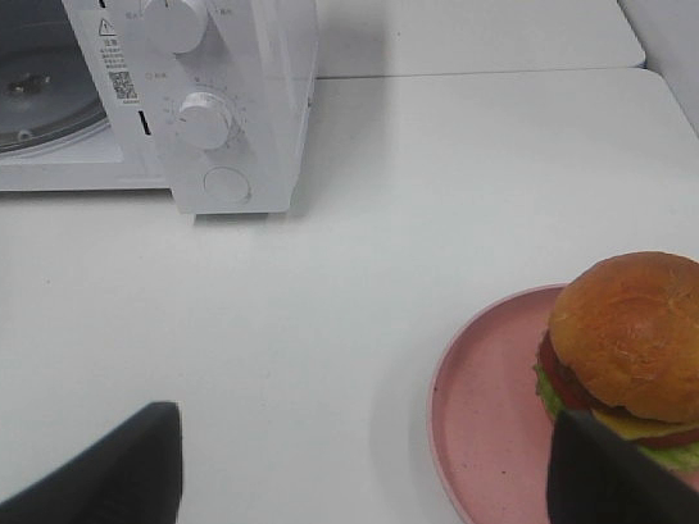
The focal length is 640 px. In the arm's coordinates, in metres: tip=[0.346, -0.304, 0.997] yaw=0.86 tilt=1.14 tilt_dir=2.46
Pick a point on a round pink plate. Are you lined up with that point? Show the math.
Round pink plate: pixel (485, 424)
Spot straight below the gripper: below the image
Error right in the image: about 0.063 m
Error up in the image: about 0.148 m
Image right, in the arm's axes = (cos(yaw), sin(yaw)) = (cos(0.86), sin(0.86)) = (0.652, 0.758)
Image up, in the arm's axes = (-sin(yaw), cos(yaw)) = (-0.758, 0.652)
Move = error right * image right + error up * image up = 0.063 * (0.652, 0.758) + 0.148 * (-0.758, 0.652) = (-0.071, 0.144) m
Target = tip + move = (0.346, -0.304) + (-0.071, 0.144) = (0.275, -0.160) m
Distance to move = sqrt((-0.071)^2 + 0.144^2) = 0.161 m
Lined up (within 0.02 m)? 0.161 >= 0.02, so no
